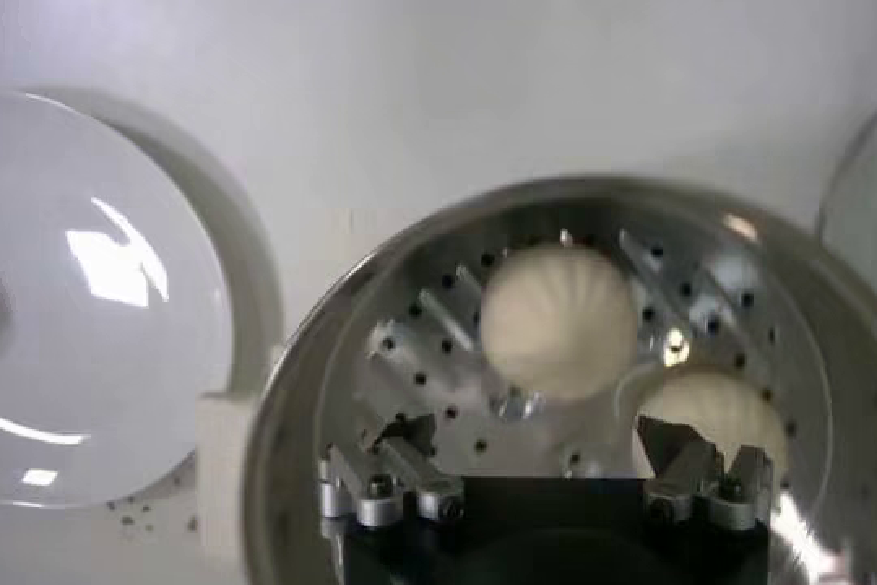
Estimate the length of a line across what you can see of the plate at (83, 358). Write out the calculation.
Real size ≈ 29.4 cm
Edges: (109, 129), (109, 499)
Size in the image = 499 − 129 = 370 px
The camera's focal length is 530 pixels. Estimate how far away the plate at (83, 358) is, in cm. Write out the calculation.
Distance = focal length × real size / size in the image = 530 × 29.4 / 370 = 42.1 cm
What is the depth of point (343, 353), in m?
0.275
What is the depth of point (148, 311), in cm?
41.6
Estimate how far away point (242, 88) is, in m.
0.388
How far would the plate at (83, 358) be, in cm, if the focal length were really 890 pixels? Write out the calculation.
Distance = focal length × real size / size in the image = 890 × 29.4 / 370 = 70.7 cm
